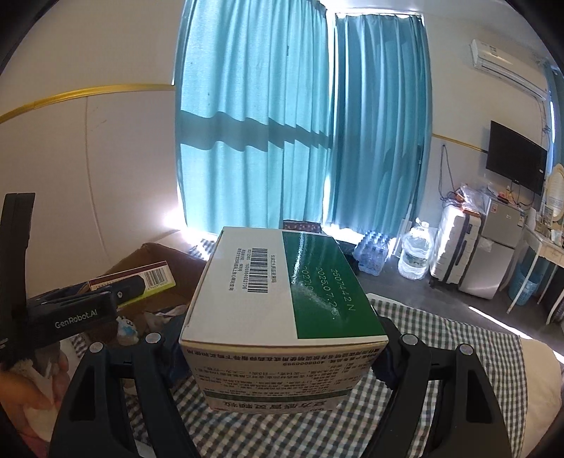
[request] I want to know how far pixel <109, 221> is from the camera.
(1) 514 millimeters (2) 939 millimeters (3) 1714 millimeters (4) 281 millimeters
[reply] 1
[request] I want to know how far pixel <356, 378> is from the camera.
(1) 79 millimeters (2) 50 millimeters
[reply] 1
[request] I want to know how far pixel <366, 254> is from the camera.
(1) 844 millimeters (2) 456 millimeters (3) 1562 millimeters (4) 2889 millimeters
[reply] 3
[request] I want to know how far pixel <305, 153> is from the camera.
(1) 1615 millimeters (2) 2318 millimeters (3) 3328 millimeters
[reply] 1
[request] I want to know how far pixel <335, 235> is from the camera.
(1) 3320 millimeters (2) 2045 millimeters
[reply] 2
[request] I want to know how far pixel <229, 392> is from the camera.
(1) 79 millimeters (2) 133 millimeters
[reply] 1
